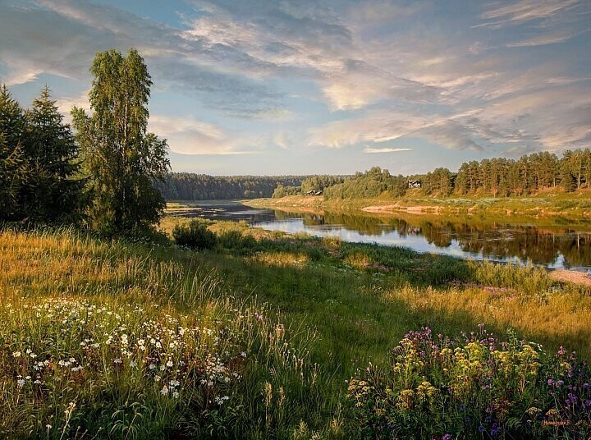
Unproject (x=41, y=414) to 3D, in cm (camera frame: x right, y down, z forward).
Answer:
(-225, 173, 290)

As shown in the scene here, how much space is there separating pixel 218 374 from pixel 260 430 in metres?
0.86

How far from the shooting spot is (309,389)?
15.1ft

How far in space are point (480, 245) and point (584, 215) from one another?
40.0m

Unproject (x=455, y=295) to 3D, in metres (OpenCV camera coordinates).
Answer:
(6.24, 2.97, 12.82)

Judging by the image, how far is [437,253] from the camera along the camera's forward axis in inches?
1122

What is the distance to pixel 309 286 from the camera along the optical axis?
490 inches

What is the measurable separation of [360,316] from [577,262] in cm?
2489

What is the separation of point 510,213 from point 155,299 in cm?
7686

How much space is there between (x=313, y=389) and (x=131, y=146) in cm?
1826

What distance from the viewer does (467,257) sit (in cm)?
2659

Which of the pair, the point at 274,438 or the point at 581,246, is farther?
the point at 581,246

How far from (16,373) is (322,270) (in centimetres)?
1390

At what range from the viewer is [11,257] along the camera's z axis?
705 cm

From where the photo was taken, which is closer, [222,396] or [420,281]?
[222,396]

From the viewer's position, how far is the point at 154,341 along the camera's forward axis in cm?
411

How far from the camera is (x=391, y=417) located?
334cm

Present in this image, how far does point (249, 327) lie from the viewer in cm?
550

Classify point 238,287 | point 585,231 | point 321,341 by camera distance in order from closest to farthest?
point 321,341
point 238,287
point 585,231

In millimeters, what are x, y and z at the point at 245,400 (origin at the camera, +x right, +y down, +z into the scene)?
(-613, 2189, 3986)

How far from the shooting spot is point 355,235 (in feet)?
150

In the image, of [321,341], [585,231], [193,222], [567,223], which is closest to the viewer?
[321,341]
